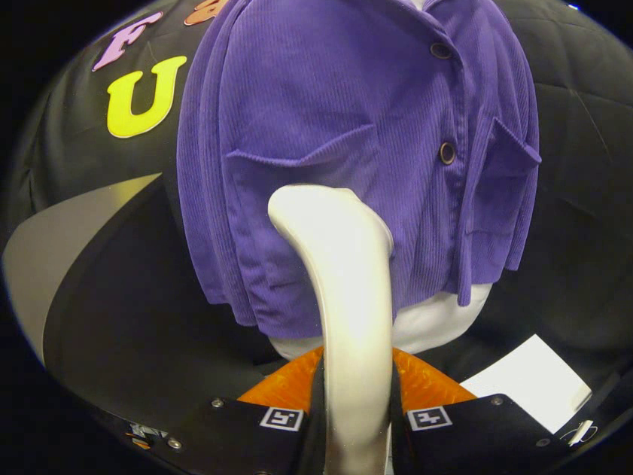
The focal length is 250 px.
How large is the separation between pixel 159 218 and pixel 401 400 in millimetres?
318

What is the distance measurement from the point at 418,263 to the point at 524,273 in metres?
0.623

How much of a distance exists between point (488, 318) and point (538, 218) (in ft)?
1.614

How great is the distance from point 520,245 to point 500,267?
5.4 centimetres

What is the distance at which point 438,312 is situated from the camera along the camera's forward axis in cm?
29.5

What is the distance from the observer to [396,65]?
157 millimetres

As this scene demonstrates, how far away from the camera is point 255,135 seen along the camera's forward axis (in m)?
0.179

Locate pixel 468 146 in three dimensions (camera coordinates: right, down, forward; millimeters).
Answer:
(137, -100, 183)

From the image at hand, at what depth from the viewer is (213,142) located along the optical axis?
18.6 centimetres

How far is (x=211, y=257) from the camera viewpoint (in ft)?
0.867

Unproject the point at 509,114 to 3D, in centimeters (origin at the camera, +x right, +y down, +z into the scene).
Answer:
(20.2, -16.1, 17.5)

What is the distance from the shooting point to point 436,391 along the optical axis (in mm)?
74

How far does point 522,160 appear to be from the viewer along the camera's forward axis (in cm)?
17.6

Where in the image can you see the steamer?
(342, 263)

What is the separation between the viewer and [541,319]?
1.622ft

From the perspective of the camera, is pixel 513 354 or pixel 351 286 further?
pixel 513 354

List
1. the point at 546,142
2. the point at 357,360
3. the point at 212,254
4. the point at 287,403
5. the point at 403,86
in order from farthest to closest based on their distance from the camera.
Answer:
the point at 546,142 → the point at 212,254 → the point at 403,86 → the point at 357,360 → the point at 287,403

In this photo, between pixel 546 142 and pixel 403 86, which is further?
pixel 546 142
